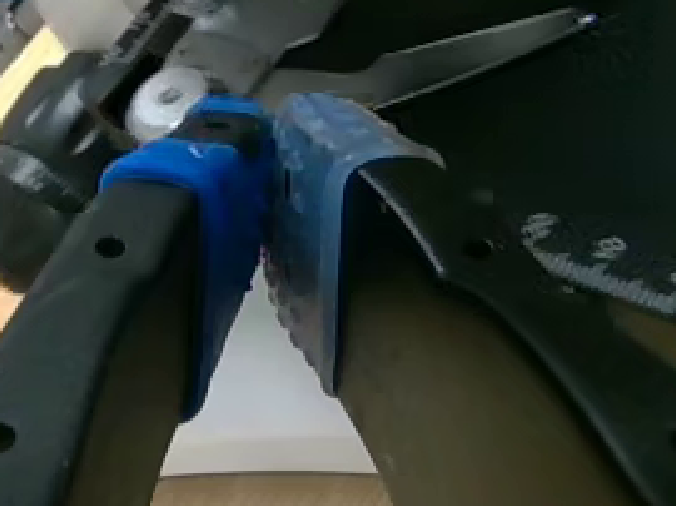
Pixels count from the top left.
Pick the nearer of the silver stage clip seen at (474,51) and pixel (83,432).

pixel (83,432)

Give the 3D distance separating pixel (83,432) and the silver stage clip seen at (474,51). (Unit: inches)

about 4.2 inches

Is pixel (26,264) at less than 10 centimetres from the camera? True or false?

false

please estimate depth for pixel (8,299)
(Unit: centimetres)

about 40.7 centimetres

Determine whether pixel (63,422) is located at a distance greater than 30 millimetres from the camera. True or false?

true

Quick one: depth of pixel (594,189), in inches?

about 5.6 inches

